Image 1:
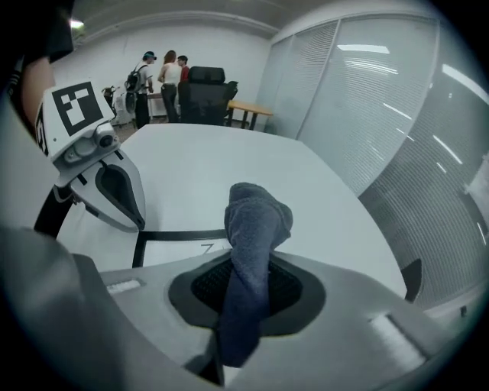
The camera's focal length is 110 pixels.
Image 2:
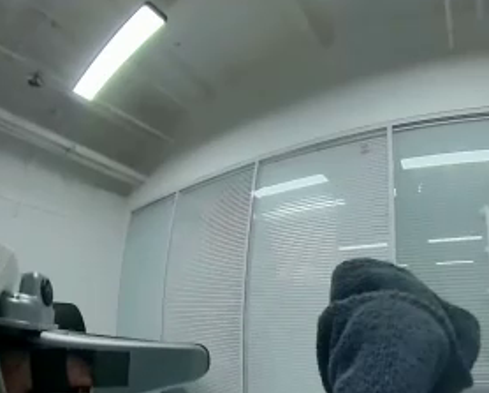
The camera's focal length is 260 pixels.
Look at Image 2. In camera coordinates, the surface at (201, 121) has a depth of 359.7 cm.
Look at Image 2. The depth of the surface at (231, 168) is 273.4 cm.
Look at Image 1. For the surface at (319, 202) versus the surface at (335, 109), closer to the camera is the surface at (319, 202).
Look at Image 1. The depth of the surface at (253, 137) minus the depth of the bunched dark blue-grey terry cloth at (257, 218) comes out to 46.2 cm.
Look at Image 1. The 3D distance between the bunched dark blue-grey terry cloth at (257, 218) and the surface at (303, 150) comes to 65.5 cm.
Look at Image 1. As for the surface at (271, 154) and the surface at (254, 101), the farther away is the surface at (254, 101).
